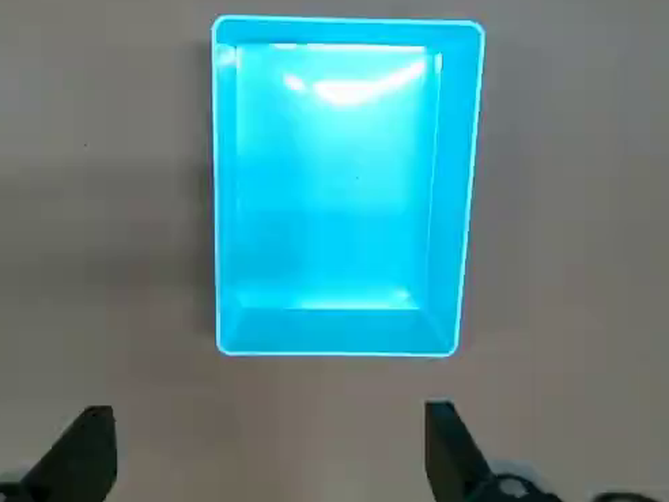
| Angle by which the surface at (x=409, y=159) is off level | 1 degree |
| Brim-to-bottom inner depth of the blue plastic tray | 10 cm |
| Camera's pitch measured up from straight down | 16 degrees |
